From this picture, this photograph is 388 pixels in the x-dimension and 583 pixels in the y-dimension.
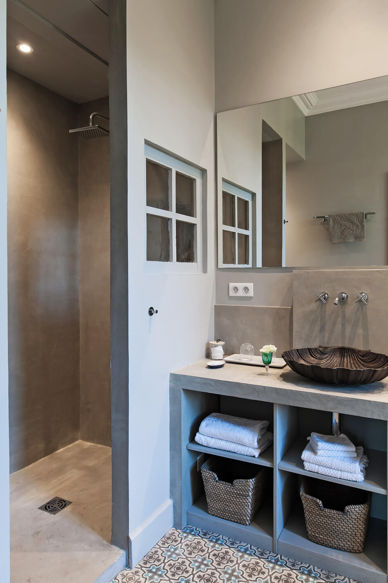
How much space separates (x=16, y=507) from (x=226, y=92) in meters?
2.58

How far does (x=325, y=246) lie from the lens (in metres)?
2.12

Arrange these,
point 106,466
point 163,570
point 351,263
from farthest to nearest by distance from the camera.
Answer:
1. point 106,466
2. point 351,263
3. point 163,570

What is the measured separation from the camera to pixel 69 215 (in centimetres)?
292

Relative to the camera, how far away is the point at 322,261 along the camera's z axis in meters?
2.13

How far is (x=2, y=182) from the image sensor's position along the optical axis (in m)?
1.20

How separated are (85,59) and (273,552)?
271 cm

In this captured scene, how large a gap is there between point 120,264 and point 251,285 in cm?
89

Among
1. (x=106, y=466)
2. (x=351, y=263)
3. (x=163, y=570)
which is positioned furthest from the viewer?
(x=106, y=466)

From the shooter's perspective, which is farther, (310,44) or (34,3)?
(310,44)

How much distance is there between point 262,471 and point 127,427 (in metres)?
0.76

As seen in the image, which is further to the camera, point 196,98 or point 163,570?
point 196,98

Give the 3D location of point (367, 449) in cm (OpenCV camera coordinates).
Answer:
(86, 78, 202)

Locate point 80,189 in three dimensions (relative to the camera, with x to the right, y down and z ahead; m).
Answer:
(-0.83, -0.74, 2.97)

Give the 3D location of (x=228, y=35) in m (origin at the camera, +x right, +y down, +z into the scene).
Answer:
(0.20, -1.50, 2.40)

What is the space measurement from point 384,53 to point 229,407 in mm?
2018

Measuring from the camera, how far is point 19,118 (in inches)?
99.6

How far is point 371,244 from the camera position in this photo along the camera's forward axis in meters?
2.00

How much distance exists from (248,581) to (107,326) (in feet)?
5.78

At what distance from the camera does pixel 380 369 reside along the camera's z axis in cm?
163

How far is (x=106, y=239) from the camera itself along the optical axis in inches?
113

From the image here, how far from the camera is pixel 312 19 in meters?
2.13
